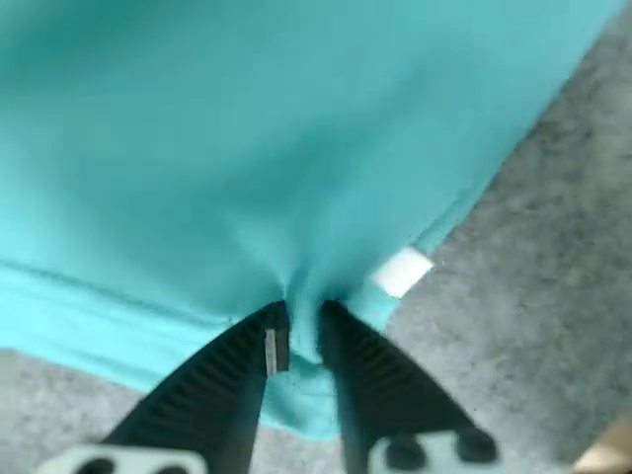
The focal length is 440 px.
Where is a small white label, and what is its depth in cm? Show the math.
Pixel: (402, 272)
Endpoints: (382, 290), (420, 253)
Size in pixels = sqrt((420 - 382)^2 + (290 - 253)^2) = 53 px
Actual size ≈ 1.6 cm
Depth = focal length * actual size / size in pixels = 440 * 1.6 / 53 = 13.3 cm
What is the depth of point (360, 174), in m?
0.116
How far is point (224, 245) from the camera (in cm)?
12.0
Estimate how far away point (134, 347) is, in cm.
12.6
